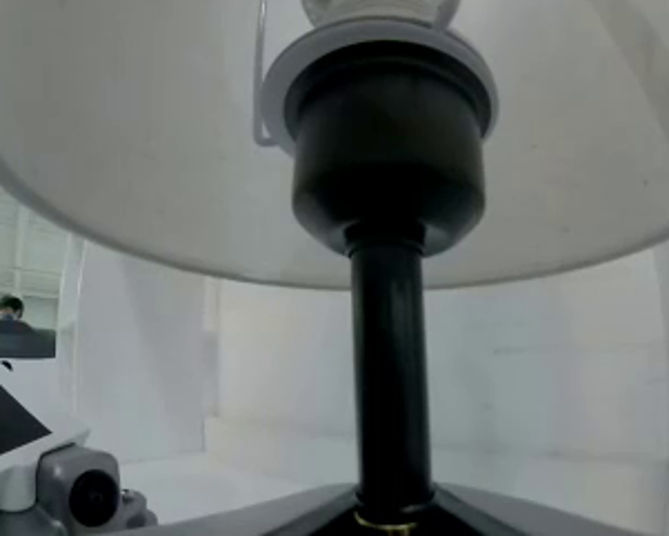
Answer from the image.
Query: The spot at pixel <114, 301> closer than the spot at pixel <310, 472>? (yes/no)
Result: No.
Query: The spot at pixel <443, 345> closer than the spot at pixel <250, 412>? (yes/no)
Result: Yes.
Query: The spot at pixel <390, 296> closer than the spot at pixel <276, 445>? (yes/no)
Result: Yes.
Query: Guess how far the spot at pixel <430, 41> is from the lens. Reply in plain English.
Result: Its depth is about 86 mm.
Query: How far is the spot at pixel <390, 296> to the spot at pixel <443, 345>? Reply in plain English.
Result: They're about 295 mm apart.
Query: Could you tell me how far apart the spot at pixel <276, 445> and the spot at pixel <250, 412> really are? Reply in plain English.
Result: They're about 73 mm apart.
